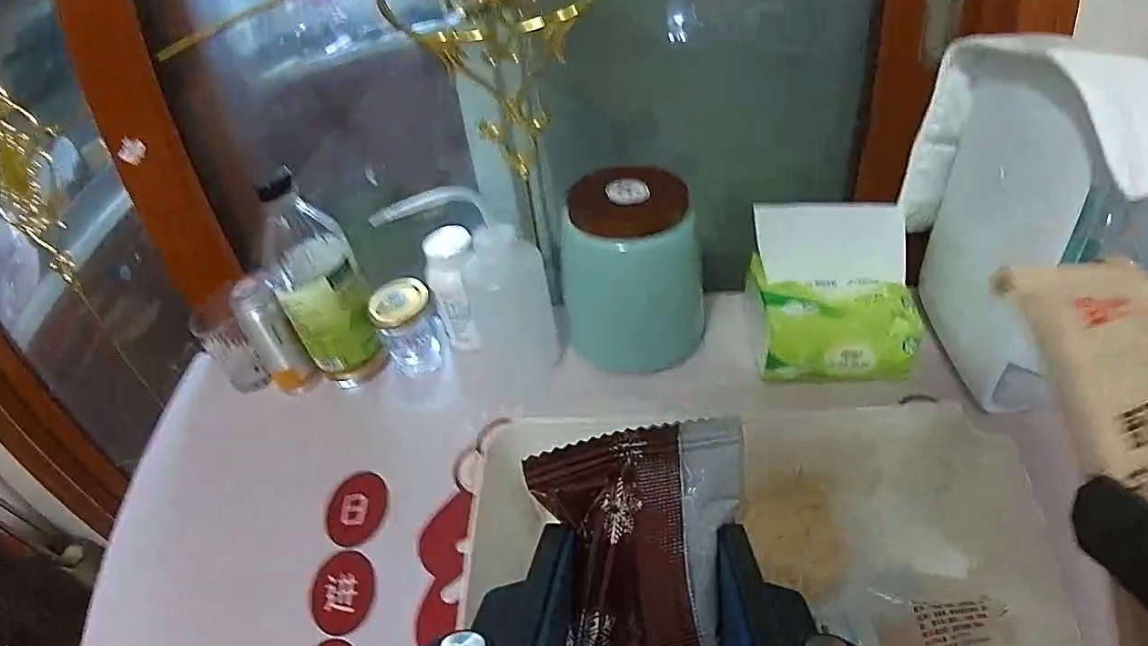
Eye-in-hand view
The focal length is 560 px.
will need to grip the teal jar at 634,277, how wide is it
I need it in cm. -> I'd estimate 10.1cm.
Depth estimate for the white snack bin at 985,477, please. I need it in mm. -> The camera is 308mm from the white snack bin at 985,477.
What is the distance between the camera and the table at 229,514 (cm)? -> About 37.1cm.
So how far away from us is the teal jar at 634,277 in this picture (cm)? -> Depth: 37.5cm.
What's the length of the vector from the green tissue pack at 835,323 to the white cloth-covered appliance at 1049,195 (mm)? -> Just about 185mm.
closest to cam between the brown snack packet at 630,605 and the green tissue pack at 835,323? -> It looks like the brown snack packet is nearer.
